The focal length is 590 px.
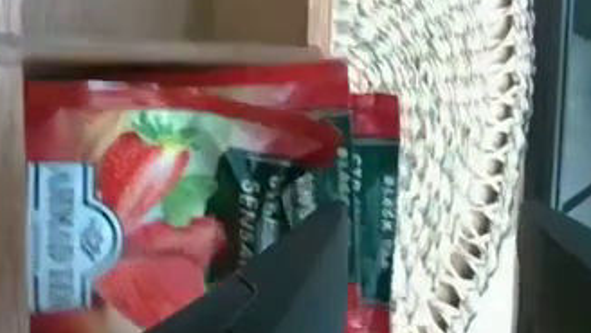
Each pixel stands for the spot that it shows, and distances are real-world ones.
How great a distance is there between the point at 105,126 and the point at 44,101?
1.1cm

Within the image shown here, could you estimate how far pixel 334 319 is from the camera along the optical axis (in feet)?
0.300

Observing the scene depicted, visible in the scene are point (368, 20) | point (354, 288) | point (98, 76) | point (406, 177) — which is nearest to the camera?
point (98, 76)

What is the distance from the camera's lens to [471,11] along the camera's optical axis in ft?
0.923

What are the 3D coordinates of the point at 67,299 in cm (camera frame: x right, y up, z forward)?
(-4.2, -2.5, 11.9)

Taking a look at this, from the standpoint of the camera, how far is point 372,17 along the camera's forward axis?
0.230 metres

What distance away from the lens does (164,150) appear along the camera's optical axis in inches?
4.86

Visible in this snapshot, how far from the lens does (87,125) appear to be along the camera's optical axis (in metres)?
0.118

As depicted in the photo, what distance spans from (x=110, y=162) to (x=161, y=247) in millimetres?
20

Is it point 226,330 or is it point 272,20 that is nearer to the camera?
point 226,330

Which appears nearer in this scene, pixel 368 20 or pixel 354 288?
pixel 354 288

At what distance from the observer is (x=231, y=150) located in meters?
0.128

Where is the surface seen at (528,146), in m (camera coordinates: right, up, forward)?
(0.150, 0.012, 0.359)

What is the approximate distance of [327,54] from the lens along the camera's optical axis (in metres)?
0.142

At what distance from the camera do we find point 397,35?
24.2 centimetres

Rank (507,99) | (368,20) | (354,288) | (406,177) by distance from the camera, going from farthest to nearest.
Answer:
1. (507,99)
2. (406,177)
3. (368,20)
4. (354,288)

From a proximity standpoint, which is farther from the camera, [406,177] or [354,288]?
[406,177]

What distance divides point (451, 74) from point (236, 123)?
17.9 centimetres

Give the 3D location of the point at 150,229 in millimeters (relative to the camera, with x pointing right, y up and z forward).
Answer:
(-28, -12, 124)

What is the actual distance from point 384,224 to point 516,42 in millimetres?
229

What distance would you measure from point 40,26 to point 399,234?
178 mm

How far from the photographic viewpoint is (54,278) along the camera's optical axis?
118 mm
